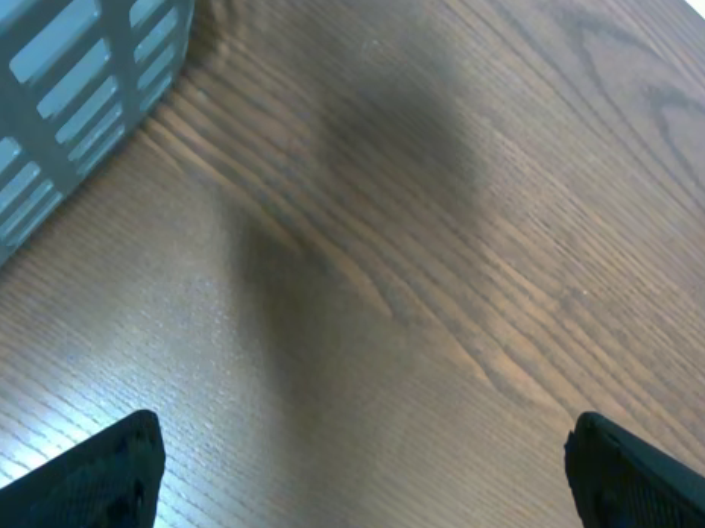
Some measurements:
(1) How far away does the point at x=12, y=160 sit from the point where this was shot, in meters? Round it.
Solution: The depth is 0.13 m.
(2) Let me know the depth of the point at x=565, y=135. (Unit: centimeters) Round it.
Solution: Roughly 33 cm.
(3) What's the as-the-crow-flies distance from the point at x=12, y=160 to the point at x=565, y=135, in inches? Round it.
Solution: Just about 12 in.
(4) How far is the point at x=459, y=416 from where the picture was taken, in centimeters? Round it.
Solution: 28 cm or so.
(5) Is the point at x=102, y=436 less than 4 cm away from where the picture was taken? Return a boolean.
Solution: false
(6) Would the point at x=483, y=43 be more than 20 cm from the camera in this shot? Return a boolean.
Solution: true
